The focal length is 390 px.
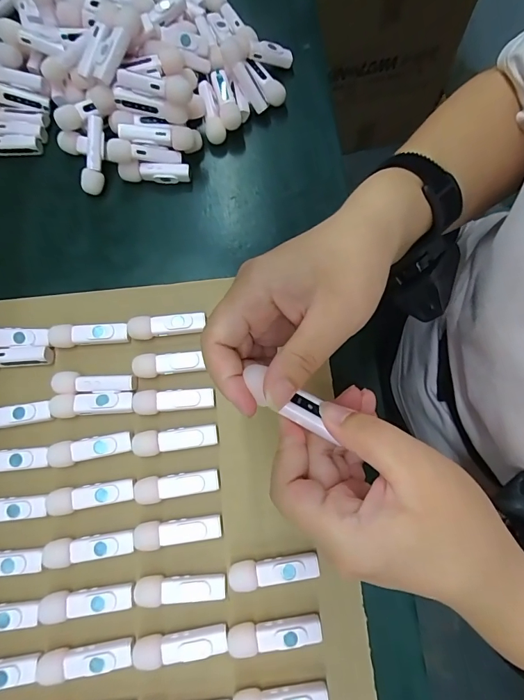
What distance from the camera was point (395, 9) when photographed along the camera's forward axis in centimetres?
79.2

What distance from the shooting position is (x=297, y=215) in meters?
0.38

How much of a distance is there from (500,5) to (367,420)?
1.90 metres

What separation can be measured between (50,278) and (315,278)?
0.895ft

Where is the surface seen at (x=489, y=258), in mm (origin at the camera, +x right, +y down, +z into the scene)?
(149, -60, 256)

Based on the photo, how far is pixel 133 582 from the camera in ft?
0.95

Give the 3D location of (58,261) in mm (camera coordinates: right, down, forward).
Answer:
(-187, -81, 360)

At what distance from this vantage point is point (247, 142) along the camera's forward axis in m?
0.39

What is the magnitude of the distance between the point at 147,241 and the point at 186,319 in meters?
0.09

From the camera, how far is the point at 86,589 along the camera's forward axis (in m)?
0.28

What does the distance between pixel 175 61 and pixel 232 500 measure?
1.302 feet

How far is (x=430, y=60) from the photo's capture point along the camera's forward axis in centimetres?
90.7

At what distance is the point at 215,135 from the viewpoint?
376 millimetres

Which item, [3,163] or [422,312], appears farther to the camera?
[3,163]

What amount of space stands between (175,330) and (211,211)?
12.6 cm

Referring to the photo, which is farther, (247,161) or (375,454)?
(247,161)

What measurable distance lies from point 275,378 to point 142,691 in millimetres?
260

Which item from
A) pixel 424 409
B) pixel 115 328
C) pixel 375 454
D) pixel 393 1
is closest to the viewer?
pixel 375 454

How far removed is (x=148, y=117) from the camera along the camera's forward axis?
1.160 ft

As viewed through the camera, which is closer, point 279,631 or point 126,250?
point 279,631

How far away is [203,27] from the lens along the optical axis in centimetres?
40.1

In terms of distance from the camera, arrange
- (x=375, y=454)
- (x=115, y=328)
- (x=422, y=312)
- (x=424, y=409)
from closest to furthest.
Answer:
(x=375, y=454) → (x=422, y=312) → (x=115, y=328) → (x=424, y=409)

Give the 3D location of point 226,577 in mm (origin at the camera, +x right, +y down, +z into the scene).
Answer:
(-26, 167, 288)
